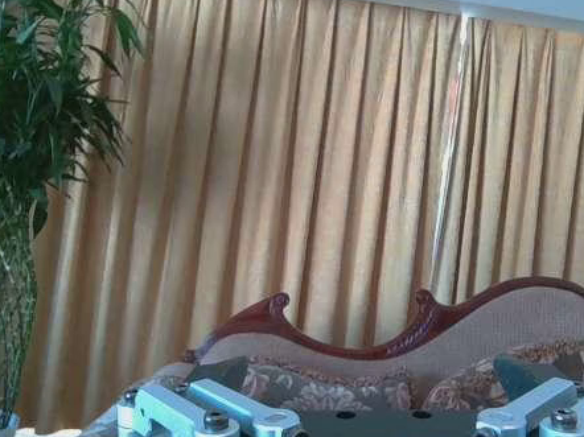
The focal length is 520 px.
Give me the depth of pixel (286, 227). Round it. Answer: Roughly 258 centimeters.
Pixel (286, 227) and pixel (530, 222): distance? Round it. Answer: Roughly 125 centimeters.
I'd like the distance from the camera to pixel (530, 222). Round it. Answer: Roughly 258 centimeters.
What's the depth of pixel (537, 116) in this frame? Round it. Answer: Roughly 261 centimeters.
What's the depth to pixel (344, 69)? Round it. Answer: Roughly 262 centimeters.
So how far away from us is pixel (119, 300) in this picture? Round it. Answer: Roughly 257 centimeters.
What is the direct line distance between pixel (119, 300) and pixel (538, 227)? Round it. Answer: Roughly 212 centimeters.
If you stretched a string from pixel (537, 116) straight to pixel (468, 267), how long would it be? Round it. Answer: Roughly 87 centimeters.
